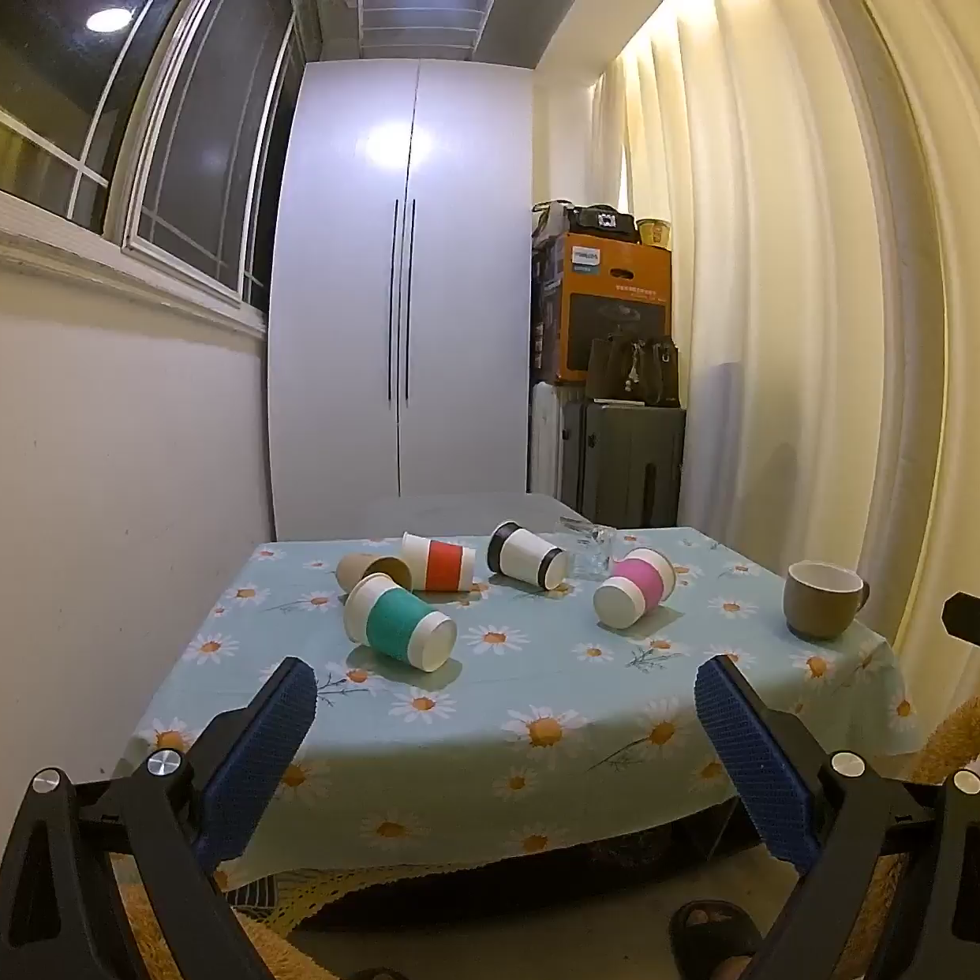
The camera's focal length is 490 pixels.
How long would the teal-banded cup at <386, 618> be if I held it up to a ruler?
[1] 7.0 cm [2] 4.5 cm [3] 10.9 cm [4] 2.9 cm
3
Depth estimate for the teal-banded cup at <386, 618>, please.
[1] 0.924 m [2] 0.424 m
2
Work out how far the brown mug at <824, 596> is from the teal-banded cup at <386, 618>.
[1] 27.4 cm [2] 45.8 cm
2
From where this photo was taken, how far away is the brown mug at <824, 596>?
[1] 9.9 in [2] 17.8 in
2
